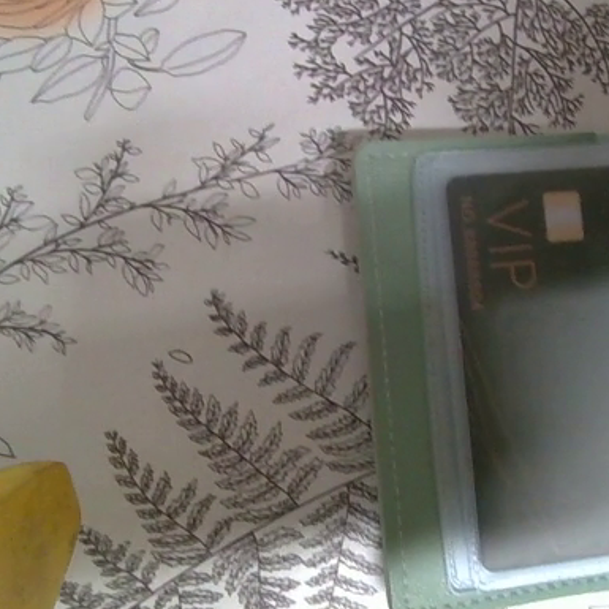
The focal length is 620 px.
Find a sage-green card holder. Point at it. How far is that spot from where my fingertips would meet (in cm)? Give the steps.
Where the fingertips would meet: at (381, 485), depth: about 9.4 cm
Sage-green card holder: at (538, 358), depth: about 13.6 cm
Ahead = object depth - fingertip depth = 13.6 - 9.4 = 4.2 cm
Right of the fingertips: about 3.6 cm
Down from the fingertips: about -1.3 cm
Distance = sqrt(ahead^2 + right^2 + down^2) = sqrt(4.2^2 + 3.6^2 + (-1.3)^2) = 5.7 cm
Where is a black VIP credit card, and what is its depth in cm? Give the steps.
Location: (573, 353)
Edges: (558, 172), (595, 556)
Apparent size = sqrt((595 - 558)^2 + (556 - 172)^2) = 386 px
Physical size: about 8.7 cm
Distance = focal length * physical size / apparent size = 620 * 8.7 / 386 = 14.0 cm
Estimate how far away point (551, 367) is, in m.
0.136
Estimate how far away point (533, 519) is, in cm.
13.5
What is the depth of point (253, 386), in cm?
13.8
